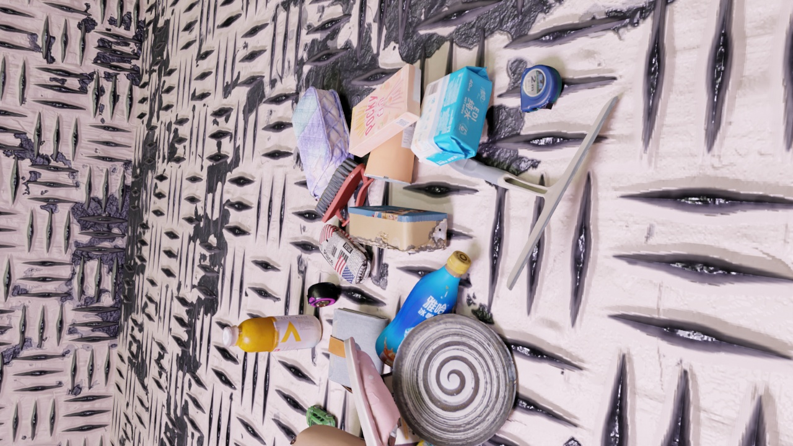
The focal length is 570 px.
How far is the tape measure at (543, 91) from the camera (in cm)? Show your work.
Edges: (537, 64), (537, 110)
Physical size: about 5.7 cm
Size in pixels = 110 - 64 = 46 px
Distance from the camera = focal length * physical size / size in pixels = 570 * 5.7 / 46 = 70.6 cm
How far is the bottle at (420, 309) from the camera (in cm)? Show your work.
Edges: (377, 353), (471, 260)
Physical size: about 19.4 cm
Size in pixels = sqrt((471 - 377)^2 + (353 - 260)^2) = 132 px
Distance from the camera = focal length * physical size / size in pixels = 570 * 19.4 / 132 = 83.8 cm
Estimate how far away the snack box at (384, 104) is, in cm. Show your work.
Edges: (417, 67), (350, 153)
Physical size: about 16.6 cm
Size in pixels = sqrt((417 - 350)^2 + (153 - 67)^2) = 109 px
Distance from the camera = focal length * physical size / size in pixels = 570 * 16.6 / 109 = 86.8 cm
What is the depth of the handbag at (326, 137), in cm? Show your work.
Edges: (305, 90), (327, 185)
Physical size: about 19.0 cm
Size in pixels = sqrt((327 - 305)^2 + (185 - 90)^2) = 98 px
Distance from the camera = focal length * physical size / size in pixels = 570 * 19.0 / 98 = 110.5 cm
